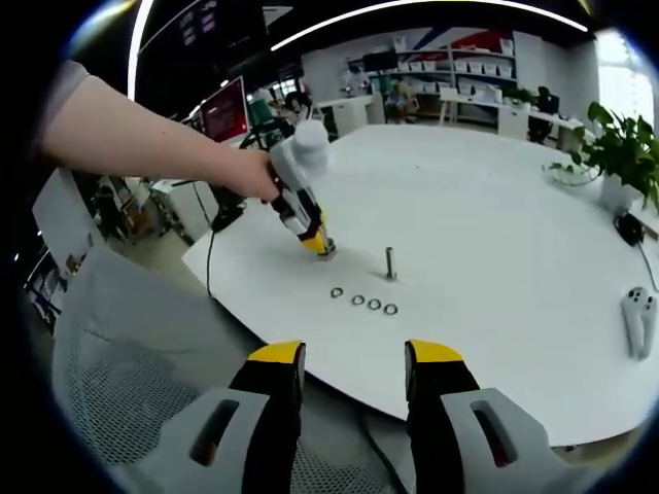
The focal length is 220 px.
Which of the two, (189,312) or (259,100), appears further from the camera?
(259,100)

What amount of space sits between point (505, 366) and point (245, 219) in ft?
2.142

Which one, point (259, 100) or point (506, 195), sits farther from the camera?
point (259, 100)

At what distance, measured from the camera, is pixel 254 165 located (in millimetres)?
243

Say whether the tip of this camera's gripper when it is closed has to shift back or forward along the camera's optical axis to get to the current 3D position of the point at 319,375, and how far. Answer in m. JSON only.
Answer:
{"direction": "forward", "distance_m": 0.104}

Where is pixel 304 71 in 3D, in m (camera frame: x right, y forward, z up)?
(-1.122, 4.284, 4.620)

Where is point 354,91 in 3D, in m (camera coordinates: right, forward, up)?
(0.187, 4.219, 3.701)

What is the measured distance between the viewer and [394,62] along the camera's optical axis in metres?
2.654

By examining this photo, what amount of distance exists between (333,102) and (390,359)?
4.042m

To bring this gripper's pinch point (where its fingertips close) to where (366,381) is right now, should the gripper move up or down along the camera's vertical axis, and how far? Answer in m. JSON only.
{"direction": "down", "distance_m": 0.101}

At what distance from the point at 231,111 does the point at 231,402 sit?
2.909 feet

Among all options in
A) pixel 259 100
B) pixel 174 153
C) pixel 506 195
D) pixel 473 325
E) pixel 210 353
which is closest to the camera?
pixel 174 153

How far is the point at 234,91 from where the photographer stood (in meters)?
0.560

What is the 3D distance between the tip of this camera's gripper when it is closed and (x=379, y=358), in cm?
13.7

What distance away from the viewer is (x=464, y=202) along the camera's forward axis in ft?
1.404

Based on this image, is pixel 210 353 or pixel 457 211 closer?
pixel 210 353

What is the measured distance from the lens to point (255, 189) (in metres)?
0.253

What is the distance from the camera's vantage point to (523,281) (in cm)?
25.4

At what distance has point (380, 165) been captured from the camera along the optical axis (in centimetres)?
65.1

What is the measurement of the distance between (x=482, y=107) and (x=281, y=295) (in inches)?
208.32

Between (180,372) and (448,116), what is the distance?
5492mm

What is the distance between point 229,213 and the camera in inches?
22.89

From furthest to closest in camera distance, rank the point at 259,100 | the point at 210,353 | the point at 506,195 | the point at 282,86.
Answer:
the point at 282,86 → the point at 259,100 → the point at 506,195 → the point at 210,353

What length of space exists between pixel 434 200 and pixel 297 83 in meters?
5.934

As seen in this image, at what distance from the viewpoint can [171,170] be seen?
183 millimetres

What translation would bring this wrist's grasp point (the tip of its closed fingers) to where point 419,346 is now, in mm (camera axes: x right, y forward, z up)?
(24, -33, 7)

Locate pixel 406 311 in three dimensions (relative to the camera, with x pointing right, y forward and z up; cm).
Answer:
(8.0, 27.7, -8.7)
